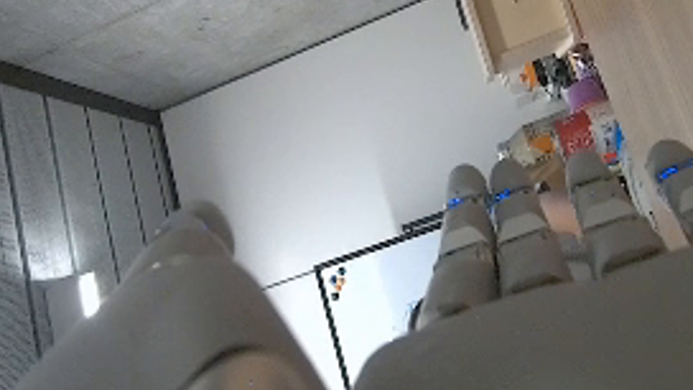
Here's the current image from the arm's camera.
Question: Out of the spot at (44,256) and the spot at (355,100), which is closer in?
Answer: the spot at (44,256)

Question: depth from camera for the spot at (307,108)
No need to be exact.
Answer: ~2.5 meters

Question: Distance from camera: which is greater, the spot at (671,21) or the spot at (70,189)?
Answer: the spot at (70,189)

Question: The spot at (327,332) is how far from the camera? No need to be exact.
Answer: ~2.4 meters

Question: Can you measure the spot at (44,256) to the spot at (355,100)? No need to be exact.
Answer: ~1.3 meters

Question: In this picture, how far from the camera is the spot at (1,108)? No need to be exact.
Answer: ~1.9 meters

